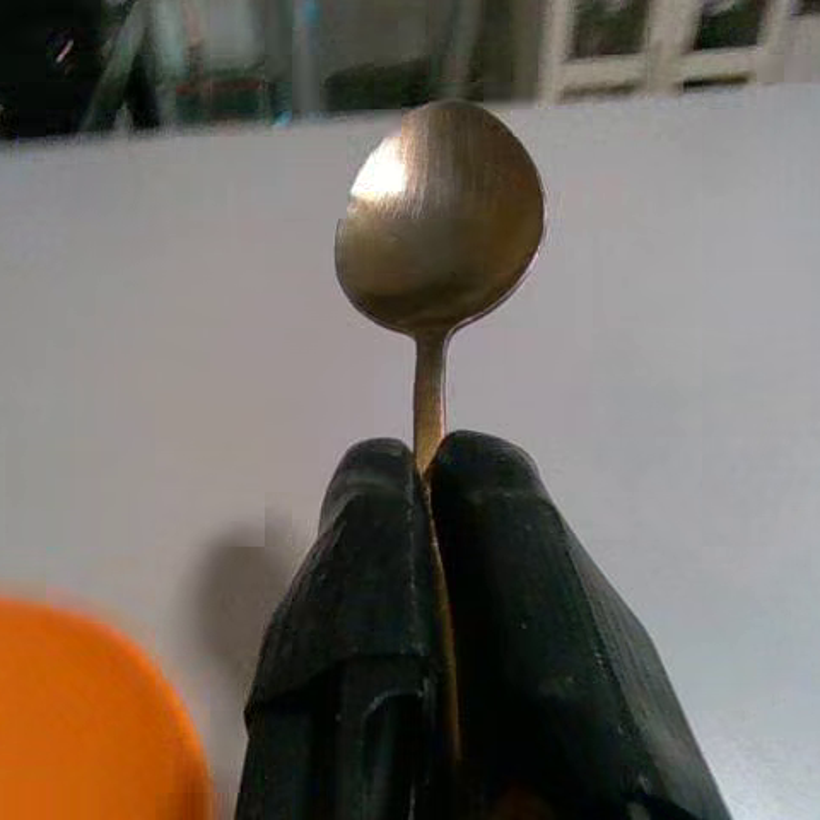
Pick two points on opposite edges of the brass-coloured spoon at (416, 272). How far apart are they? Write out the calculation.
Actual size: about 3.4 cm
Edge pixels: (337, 232), (490, 310)
Apparent size = sqrt((490 - 337)^2 + (310 - 232)^2) = 172 px
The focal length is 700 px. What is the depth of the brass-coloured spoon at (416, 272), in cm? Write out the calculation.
Depth = focal length * actual size / apparent size = 700 * 3.4 / 172 = 13.8 cm
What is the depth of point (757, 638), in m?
0.158
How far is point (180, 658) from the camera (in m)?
0.157
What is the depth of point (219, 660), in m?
0.158
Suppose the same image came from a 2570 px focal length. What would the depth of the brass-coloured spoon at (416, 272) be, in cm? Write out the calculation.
Depth = focal length * actual size / apparent size = 2570 * 3.4 / 172 = 50.8 cm
